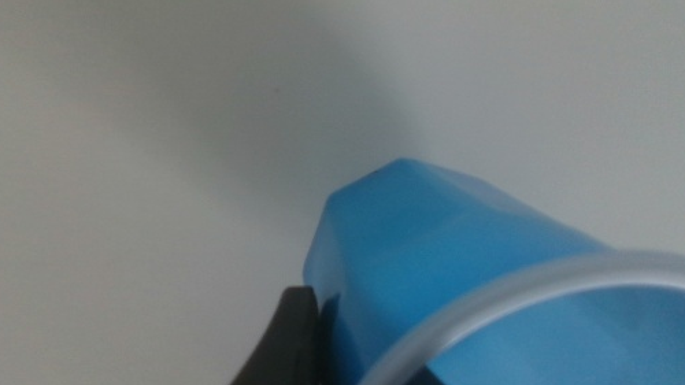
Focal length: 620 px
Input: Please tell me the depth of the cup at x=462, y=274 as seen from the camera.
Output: Around 177 mm
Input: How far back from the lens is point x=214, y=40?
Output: Around 147 mm
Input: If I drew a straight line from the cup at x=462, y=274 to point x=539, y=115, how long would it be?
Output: Around 48 mm
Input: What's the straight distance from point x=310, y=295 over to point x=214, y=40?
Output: Around 69 mm
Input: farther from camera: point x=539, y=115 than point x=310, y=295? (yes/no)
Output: Yes
